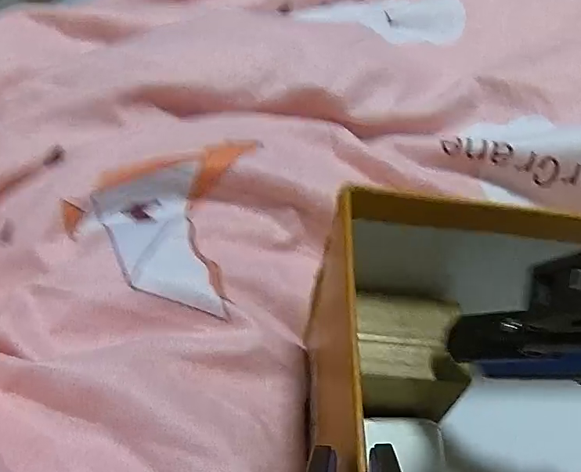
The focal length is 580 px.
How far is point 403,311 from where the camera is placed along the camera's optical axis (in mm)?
247

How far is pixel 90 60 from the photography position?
0.346m

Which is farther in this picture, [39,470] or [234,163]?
[234,163]

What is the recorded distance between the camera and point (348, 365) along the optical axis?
162 mm

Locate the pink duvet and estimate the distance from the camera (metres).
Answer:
(44,236), 0.274 metres

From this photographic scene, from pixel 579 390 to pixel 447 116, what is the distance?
20.2 cm

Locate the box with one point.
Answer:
[337,362]

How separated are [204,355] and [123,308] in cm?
4.1

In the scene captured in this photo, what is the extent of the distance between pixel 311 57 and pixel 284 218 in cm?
12.6

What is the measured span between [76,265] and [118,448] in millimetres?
94

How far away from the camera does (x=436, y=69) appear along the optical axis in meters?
0.416

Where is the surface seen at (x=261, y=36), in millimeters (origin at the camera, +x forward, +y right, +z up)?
(373, -21, 132)

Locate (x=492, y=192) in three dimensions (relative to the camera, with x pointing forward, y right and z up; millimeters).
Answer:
(374, 133, 31)

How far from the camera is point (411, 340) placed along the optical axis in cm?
23.7

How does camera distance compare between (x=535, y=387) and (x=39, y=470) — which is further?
(x=535, y=387)

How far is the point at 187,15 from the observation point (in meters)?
0.413

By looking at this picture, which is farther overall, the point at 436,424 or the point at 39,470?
the point at 436,424

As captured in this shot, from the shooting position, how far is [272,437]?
22.1 cm

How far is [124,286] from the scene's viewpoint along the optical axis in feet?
0.816
